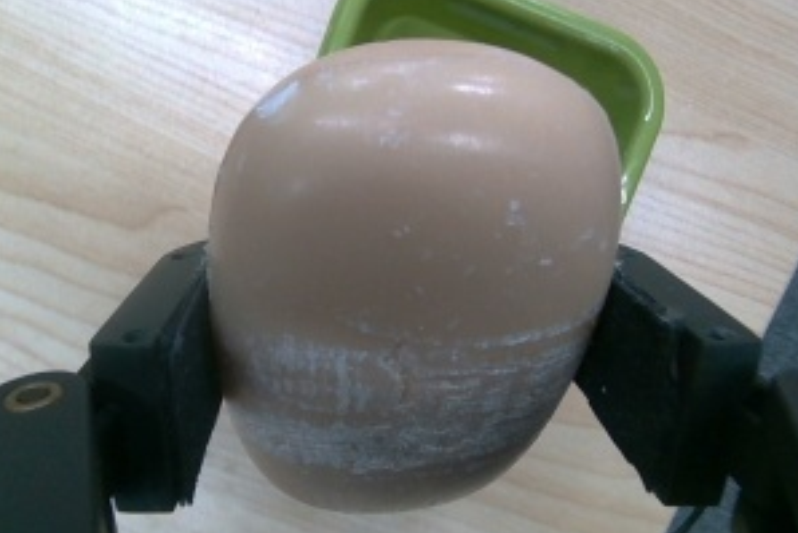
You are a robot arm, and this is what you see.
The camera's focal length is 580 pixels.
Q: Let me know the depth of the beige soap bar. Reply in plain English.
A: Estimated at 74 millimeters.
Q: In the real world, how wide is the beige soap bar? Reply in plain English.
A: Best guess: 58 millimeters.
